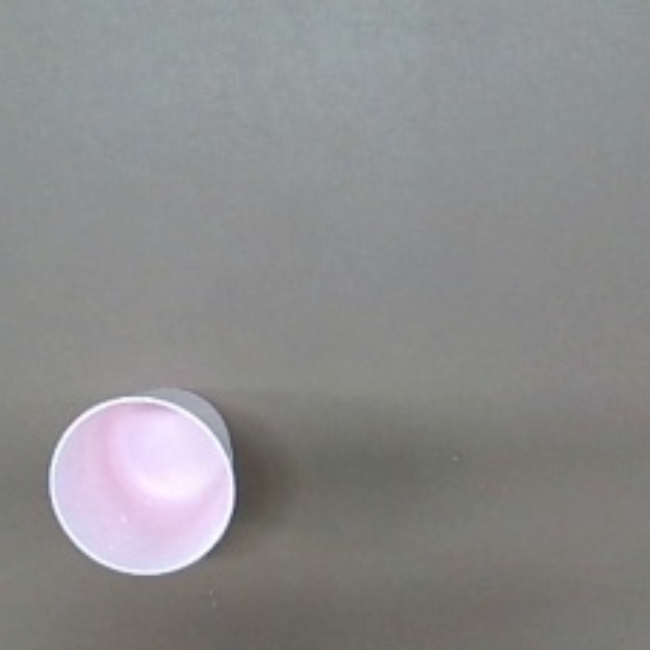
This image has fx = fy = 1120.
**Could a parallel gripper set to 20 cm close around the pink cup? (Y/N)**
Y.

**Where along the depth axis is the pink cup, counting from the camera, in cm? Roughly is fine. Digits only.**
53

